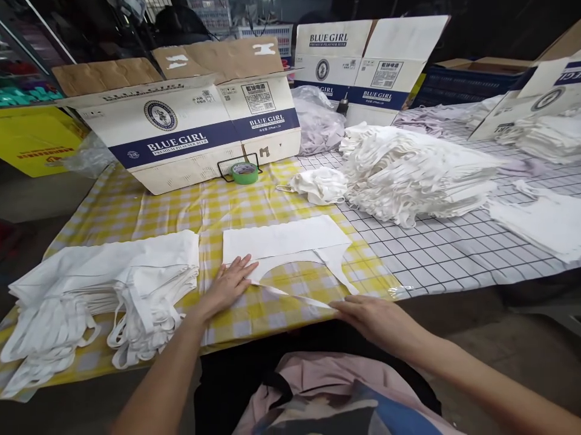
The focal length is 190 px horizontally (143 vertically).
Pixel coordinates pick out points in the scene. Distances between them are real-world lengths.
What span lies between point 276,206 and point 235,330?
410 mm

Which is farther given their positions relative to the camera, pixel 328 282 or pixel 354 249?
pixel 354 249

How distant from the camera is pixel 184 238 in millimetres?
426

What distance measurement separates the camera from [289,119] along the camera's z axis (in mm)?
665

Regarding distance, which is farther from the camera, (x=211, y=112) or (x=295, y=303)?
(x=211, y=112)

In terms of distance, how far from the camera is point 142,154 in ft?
1.69

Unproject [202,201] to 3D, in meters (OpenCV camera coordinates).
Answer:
(-0.289, -0.068, 0.603)

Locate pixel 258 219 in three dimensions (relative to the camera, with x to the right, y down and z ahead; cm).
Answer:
(-9.6, 0.8, 55.5)

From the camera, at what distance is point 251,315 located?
0.37 metres

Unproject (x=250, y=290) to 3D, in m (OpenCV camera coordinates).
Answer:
(-0.085, 0.206, 0.405)

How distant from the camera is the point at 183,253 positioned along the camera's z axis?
0.40 m

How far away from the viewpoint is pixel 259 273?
43.2cm

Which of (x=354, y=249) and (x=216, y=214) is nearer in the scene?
(x=354, y=249)

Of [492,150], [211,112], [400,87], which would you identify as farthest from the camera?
[492,150]

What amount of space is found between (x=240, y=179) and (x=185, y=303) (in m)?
0.51

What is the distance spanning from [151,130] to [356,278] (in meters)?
0.74

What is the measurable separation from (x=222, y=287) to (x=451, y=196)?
556 mm

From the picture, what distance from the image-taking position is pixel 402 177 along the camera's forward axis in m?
0.46

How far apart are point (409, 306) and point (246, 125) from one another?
1.10 m

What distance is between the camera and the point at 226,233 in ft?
1.66

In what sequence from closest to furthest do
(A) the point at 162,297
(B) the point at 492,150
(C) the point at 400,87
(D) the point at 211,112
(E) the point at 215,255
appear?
(A) the point at 162,297
(E) the point at 215,255
(D) the point at 211,112
(C) the point at 400,87
(B) the point at 492,150

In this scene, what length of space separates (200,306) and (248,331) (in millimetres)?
110

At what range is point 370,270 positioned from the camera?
45.2 centimetres
